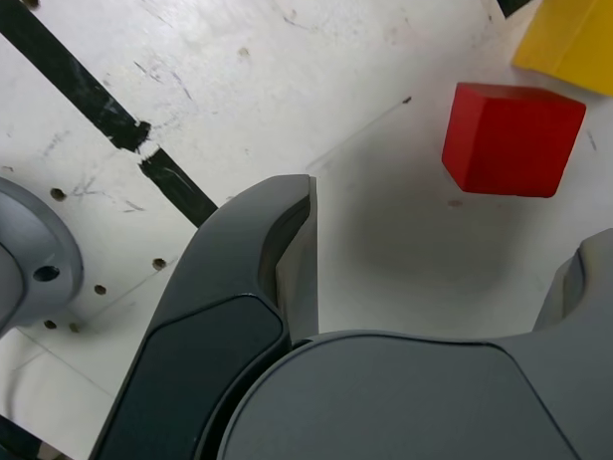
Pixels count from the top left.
Give the depth of the point at <91, 157> relative to the camera.
a. 21.6 centimeters b. 11.1 centimeters
=> a
distance camera the point at <64, 173>
a. 22.2 centimeters b. 35.6 centimeters
=> a
how far past the point at <583, 415> is the point at <358, 80>, depth-wise
a. 6.2 centimeters b. 28.7 centimeters c. 13.4 centimeters
=> c
Is the point at <19, 143> farther from the camera than the point at <428, 61>?
a. No b. Yes
=> b
